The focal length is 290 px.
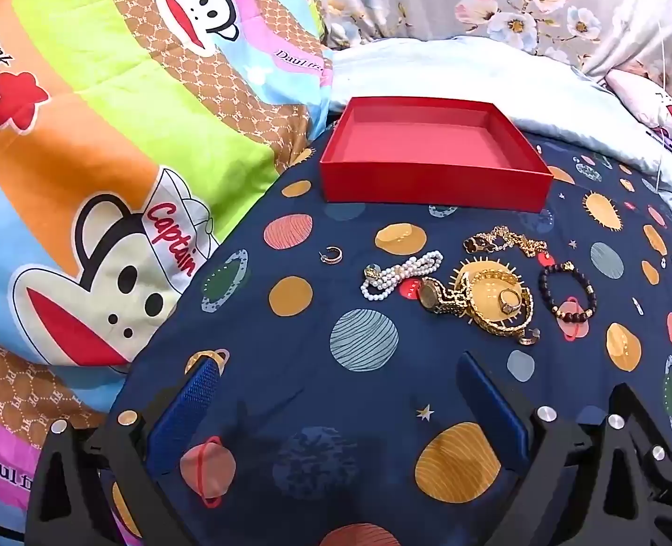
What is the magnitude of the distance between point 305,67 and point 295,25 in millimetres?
212

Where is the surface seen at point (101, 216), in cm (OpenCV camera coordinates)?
(-20.5, -4.8, 18.7)

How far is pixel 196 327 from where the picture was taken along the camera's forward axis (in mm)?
217

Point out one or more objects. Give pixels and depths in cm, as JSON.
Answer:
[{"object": "red box", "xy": [433, 185], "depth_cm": 26.1}]

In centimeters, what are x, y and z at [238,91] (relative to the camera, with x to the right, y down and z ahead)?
(-14.7, -27.1, 35.3)

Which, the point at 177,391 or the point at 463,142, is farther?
the point at 463,142

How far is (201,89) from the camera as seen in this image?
30.1cm

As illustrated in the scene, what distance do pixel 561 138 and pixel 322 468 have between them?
0.590 meters

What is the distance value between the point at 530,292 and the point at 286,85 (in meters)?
0.491

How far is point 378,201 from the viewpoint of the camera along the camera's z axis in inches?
11.37

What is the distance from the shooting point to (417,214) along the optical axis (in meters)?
0.275

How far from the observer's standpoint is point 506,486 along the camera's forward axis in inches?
4.54

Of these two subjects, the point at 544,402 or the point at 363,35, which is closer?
the point at 544,402

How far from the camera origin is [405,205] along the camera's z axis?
11.24 inches

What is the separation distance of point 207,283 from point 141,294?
69mm

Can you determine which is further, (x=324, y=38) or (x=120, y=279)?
(x=324, y=38)

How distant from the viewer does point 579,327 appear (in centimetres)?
17.0

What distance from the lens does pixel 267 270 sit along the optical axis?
0.817 ft
